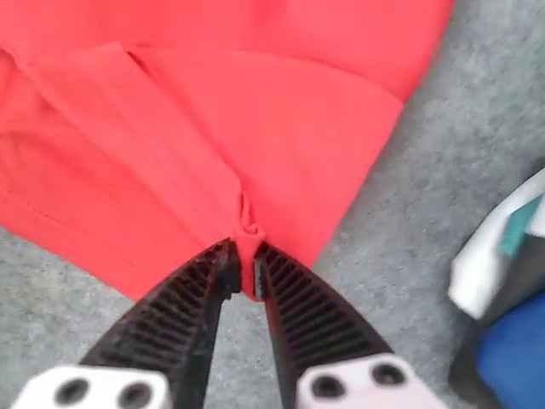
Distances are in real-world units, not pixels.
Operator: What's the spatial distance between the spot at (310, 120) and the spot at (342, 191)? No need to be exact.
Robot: 3 centimetres.
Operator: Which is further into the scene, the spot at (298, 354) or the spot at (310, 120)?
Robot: The spot at (310, 120).
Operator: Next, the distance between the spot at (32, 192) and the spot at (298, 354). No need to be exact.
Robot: 15 centimetres.
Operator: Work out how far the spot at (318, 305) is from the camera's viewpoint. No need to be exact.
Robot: 10 centimetres.
